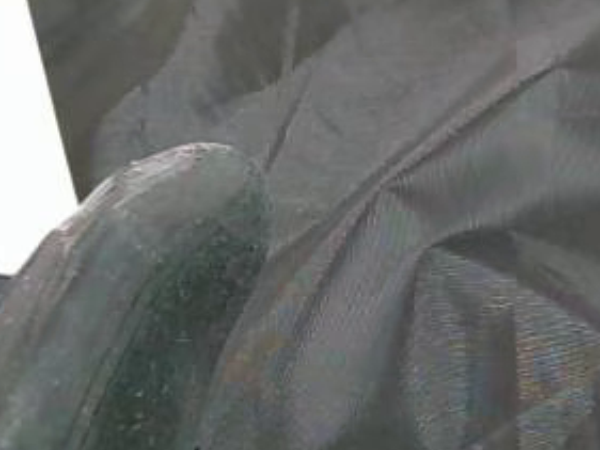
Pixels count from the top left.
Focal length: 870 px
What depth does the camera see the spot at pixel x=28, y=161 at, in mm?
Roughly 182 mm

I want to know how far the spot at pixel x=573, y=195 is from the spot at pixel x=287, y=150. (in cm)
Roughly 6.8 cm

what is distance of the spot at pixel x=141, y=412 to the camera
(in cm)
Roughly 7.3 cm

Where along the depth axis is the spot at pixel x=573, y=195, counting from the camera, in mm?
Roughly 189 mm

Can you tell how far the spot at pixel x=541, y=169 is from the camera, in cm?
Roughly 19.4 cm

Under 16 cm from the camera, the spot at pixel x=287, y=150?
Nope

